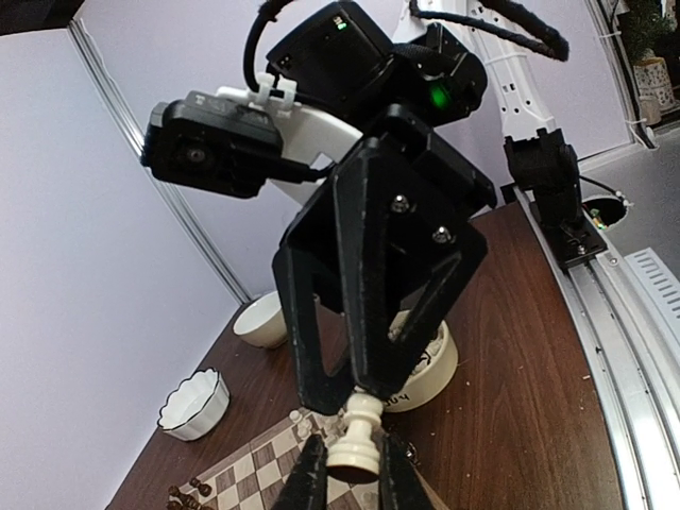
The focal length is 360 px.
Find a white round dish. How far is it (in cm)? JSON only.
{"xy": [438, 366], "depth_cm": 34.0}
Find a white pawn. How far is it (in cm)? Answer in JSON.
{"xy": [353, 462], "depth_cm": 8.3}
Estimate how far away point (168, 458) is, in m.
0.472
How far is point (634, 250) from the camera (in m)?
0.335
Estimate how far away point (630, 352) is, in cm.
25.0
